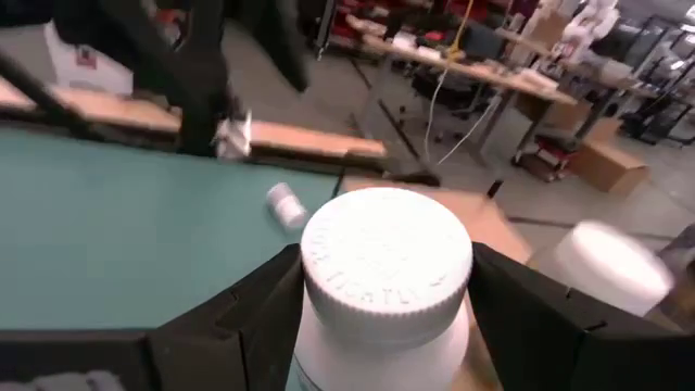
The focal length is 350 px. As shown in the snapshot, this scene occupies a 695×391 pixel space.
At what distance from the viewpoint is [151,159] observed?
51.5cm

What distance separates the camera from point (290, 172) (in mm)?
602

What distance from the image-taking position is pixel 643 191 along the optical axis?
12.559ft

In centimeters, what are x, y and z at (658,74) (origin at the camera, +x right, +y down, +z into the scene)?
(359.3, -143.7, 404.0)

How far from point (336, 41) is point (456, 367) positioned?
4520 mm

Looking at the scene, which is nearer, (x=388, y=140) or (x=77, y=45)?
(x=77, y=45)

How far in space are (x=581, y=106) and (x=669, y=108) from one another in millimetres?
2279

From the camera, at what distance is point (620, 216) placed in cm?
312.8

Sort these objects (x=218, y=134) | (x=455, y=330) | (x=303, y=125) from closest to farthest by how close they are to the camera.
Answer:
(x=455, y=330) < (x=218, y=134) < (x=303, y=125)

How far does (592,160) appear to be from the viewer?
3.445 metres

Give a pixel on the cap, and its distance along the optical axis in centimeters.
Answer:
(387,266), 9.6 centimeters

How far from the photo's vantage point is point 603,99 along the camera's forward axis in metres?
3.176

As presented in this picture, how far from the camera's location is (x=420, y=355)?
0.102m

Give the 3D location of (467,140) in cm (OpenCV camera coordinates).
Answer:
(115.3, -55.9, 339.9)

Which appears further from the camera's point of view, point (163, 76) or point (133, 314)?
point (133, 314)

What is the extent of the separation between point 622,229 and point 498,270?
3635 millimetres

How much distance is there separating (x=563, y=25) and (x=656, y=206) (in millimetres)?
2108

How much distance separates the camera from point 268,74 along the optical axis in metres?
3.327
